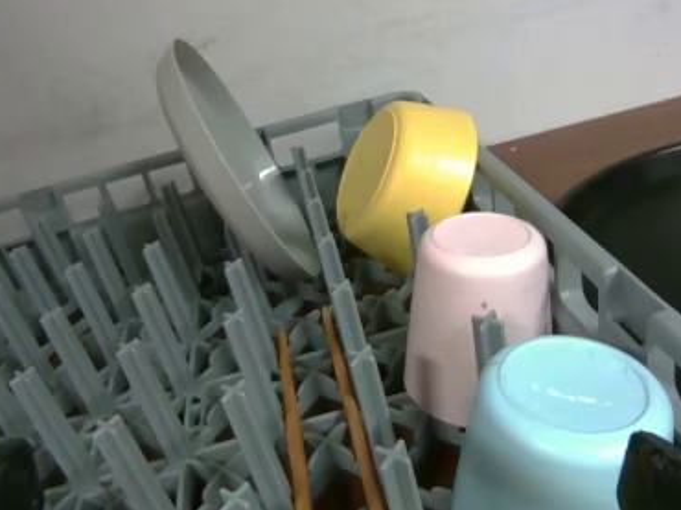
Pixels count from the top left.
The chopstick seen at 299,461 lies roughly 0.21 meters from the fingertips.
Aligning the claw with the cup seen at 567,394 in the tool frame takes 0.07 meters to the right and 0.05 meters down.
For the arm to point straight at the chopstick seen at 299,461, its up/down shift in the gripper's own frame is 0.15 meters down.
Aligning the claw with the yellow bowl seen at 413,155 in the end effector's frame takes 0.05 meters to the right and 0.03 meters down.
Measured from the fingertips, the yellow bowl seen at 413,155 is 0.28 meters away.
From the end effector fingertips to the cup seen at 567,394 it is 0.11 meters.
